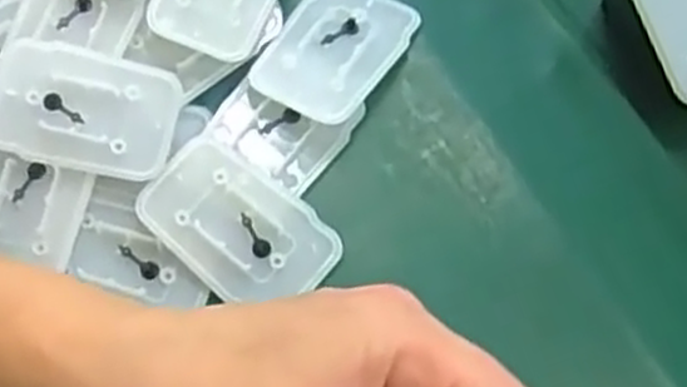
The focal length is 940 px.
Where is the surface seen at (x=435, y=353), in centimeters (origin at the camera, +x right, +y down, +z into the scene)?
(2.1, 3.8, 22.6)

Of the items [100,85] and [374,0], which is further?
[374,0]

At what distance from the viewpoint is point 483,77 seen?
1.206 ft

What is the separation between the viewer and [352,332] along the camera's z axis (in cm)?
22.4

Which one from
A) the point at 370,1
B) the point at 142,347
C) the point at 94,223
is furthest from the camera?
the point at 370,1

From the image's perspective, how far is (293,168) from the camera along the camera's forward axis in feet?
1.149

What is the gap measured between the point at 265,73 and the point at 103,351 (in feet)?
0.524

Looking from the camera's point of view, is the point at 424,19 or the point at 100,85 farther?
the point at 424,19

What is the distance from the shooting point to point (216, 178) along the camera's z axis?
1.112 feet

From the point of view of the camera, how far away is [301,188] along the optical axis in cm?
34.9

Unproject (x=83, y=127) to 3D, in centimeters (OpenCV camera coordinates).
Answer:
(-9.5, -2.4, 33.4)

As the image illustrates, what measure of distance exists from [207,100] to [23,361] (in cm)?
15.5

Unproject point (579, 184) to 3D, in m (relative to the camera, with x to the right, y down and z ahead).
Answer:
(0.085, -0.003, 0.361)

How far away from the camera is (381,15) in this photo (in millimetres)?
374

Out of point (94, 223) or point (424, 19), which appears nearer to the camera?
point (94, 223)

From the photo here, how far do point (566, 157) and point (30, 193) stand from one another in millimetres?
199

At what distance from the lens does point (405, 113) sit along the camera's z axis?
36.4 centimetres

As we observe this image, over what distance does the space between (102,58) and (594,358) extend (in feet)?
0.681

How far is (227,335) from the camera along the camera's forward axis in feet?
0.735

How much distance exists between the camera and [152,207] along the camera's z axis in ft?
1.098

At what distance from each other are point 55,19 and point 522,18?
18.0 centimetres

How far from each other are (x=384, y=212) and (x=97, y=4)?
135mm

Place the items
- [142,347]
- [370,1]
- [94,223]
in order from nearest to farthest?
[142,347]
[94,223]
[370,1]
